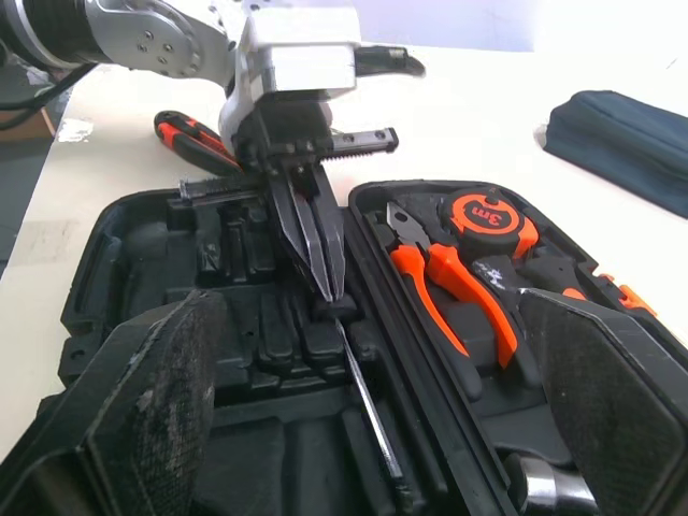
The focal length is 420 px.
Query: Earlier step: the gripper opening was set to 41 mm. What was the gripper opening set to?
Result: The gripper opening was set to 41 mm.
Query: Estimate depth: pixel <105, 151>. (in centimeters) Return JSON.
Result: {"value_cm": 33.7}
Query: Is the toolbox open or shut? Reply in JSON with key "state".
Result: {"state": "open"}
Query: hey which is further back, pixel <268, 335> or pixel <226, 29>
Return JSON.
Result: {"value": "pixel <226, 29>"}
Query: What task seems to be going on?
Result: Robot grippers seem to be handling a thin metal-shafted tool at a tool case.
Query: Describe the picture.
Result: A robot arm's gripper reaches down into a black case with orange-and-black tools on a pale table, with another gripper's dark fingers in the foreground.
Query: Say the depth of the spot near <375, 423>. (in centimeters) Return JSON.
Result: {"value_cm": 17.4}
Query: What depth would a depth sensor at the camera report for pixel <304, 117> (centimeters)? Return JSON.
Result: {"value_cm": 21.3}
